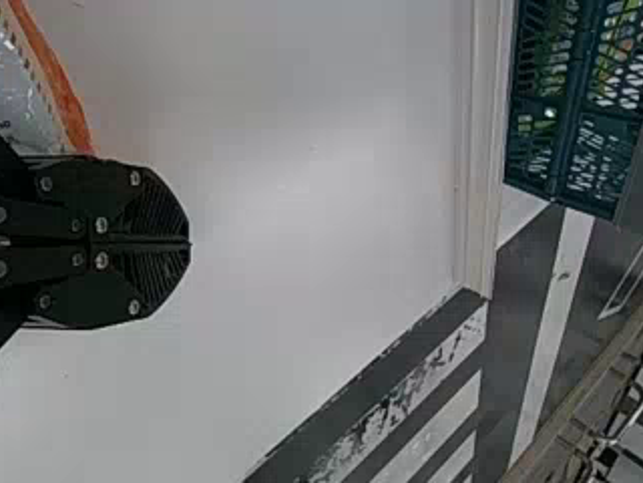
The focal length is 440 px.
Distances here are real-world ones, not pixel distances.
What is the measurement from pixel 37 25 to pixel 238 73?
0.093 meters

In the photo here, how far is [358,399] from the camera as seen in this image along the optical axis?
2120mm

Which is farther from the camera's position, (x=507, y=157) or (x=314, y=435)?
(x=314, y=435)

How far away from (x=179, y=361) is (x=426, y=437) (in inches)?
121.89

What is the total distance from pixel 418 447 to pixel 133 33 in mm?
3248

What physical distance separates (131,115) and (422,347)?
2292mm

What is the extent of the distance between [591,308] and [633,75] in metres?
5.061

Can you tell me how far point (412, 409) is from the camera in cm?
261.0

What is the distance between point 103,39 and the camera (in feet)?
0.620

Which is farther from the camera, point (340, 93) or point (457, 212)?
point (457, 212)

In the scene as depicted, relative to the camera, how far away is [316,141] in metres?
0.289

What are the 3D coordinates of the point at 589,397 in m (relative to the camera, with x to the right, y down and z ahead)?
(3.806, 2.213, 6.128)

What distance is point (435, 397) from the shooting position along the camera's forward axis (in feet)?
9.027

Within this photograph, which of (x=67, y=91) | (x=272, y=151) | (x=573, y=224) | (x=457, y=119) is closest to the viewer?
(x=67, y=91)

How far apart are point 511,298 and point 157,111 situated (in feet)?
9.877

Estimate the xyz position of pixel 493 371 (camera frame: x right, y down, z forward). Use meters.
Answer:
(1.312, 0.991, 3.317)

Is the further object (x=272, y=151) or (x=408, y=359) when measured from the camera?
(x=408, y=359)

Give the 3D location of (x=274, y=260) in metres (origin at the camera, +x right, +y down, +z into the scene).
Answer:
(-0.033, 0.013, 0.310)

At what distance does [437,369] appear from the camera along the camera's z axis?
8.443 feet

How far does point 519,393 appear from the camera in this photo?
13.569 feet

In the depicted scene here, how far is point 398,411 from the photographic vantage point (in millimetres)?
2496

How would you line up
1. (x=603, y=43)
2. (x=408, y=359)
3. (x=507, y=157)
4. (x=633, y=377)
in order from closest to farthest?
(x=603, y=43) < (x=507, y=157) < (x=408, y=359) < (x=633, y=377)

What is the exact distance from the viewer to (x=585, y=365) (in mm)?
5822
